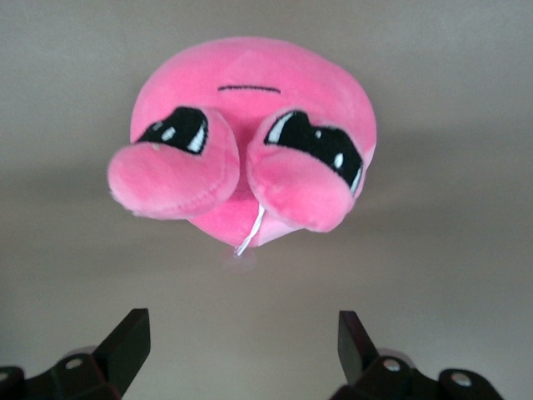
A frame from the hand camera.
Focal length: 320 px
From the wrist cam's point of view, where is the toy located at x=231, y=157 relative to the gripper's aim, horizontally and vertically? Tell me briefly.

Move the gripper 0.2 inches to the left and 3.2 inches up.

